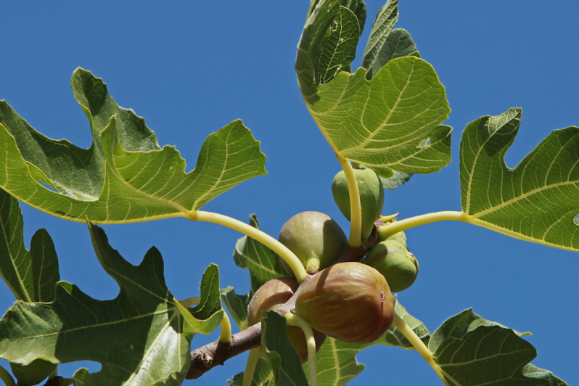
**What's the camera's distance to the spot at (54, 329) (cm)? A rough figure will do. Digits only.**
37

**Report the depth value at the fig fruit cluster at (340, 270). [cm] A rough figure will do. Digits only.**
39

**The spot at (394, 85) is less than 20 centimeters from camera, true?**
nope

**Along the viewing direction, how far away is the spot at (42, 146) (cm)? A rough figure will do. Digits only.**
43

**Determine the distance from the spot at (54, 329) to the fig fruit cluster at (340, 270). [cm] A rough figure will do. Digits only.**
13

